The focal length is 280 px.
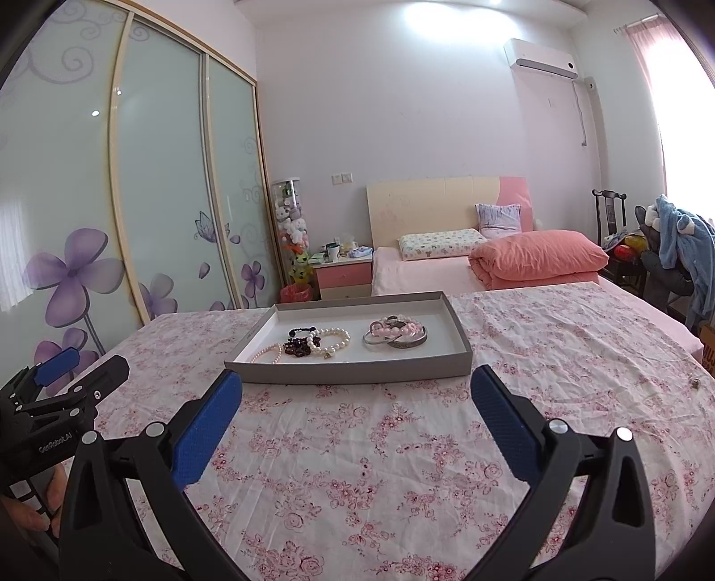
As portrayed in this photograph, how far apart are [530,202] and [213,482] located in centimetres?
269.4

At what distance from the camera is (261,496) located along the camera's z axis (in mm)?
180

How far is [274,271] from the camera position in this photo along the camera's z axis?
7.798 ft

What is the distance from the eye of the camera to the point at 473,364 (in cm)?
32.3

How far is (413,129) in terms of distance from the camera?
2.039 m

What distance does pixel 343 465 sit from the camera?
21.3cm

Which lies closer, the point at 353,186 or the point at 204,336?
the point at 204,336

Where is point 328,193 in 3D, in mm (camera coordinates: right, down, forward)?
(-245, -836, 2289)

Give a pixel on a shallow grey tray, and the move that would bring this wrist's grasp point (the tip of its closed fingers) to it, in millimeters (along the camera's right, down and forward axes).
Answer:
[349, 373], offset (-10, 62, 187)

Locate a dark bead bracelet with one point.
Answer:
(300, 347)

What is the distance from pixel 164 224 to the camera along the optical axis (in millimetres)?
1097

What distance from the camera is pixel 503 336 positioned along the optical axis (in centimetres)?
36.2

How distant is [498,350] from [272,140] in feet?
8.222

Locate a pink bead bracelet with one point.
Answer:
(268,354)

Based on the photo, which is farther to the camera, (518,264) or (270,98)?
(270,98)

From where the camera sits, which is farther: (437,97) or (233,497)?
(437,97)

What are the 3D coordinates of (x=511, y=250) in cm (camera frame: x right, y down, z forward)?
(72.6, -18.7, 114.8)

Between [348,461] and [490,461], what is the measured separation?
128mm

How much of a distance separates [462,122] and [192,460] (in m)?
2.626

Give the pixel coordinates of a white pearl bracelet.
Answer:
[333, 341]

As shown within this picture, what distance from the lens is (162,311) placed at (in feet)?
3.474
